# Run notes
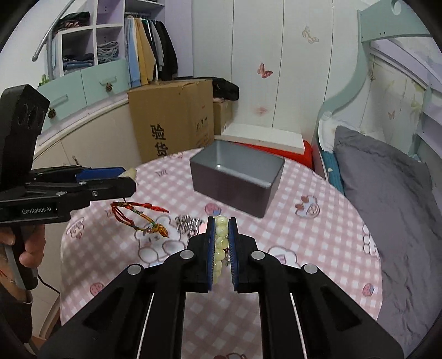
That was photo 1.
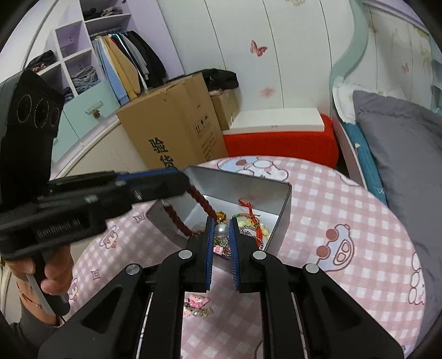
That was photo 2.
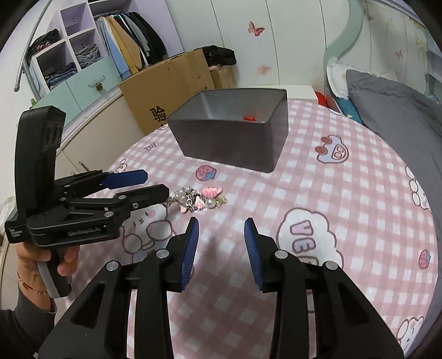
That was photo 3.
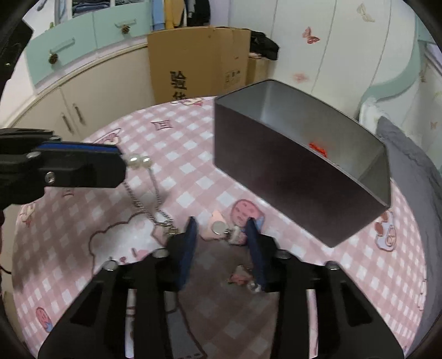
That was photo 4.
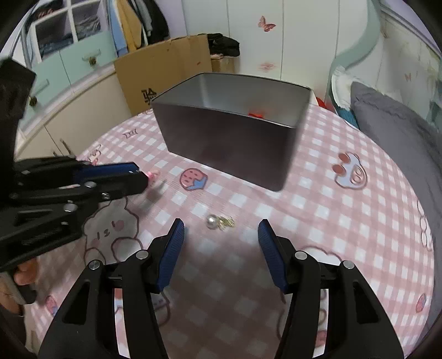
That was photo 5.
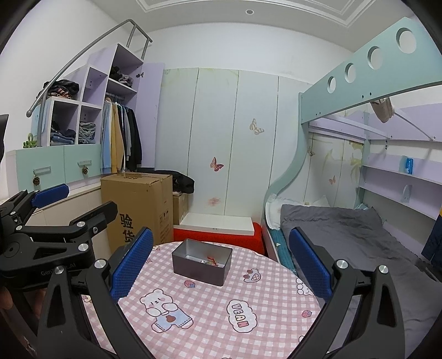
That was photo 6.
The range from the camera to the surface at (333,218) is 116.7 centimetres.
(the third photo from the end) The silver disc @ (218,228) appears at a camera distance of 12.3 centimetres.
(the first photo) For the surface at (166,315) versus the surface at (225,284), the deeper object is the surface at (225,284).
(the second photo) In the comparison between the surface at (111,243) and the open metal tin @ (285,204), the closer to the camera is the open metal tin @ (285,204).
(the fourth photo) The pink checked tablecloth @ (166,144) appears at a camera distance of 17.8 centimetres.
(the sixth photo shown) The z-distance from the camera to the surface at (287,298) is 31.8 centimetres.
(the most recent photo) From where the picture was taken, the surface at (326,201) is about 147.3 centimetres away.
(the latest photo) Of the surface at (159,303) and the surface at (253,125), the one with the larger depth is the surface at (253,125).
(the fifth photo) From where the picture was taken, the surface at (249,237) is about 12.1 centimetres away.
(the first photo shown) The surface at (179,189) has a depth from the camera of 32.0 centimetres.
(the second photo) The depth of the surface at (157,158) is 95.1 centimetres.
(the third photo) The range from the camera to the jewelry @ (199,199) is 19.0 centimetres.
